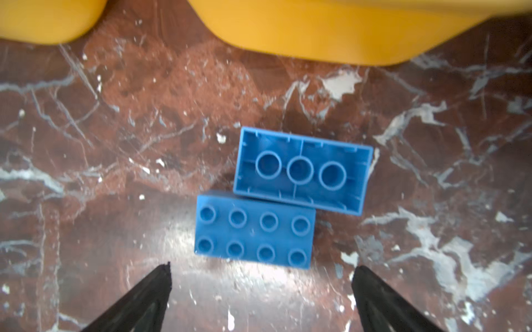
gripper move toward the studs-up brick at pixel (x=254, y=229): left by 0.1 cm, up by 1.4 cm, forward by 1.4 cm
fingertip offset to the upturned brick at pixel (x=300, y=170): right by 2.3 cm, up by 4.2 cm, forward by 2.4 cm
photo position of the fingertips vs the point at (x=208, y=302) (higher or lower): higher
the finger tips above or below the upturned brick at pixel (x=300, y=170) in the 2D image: below
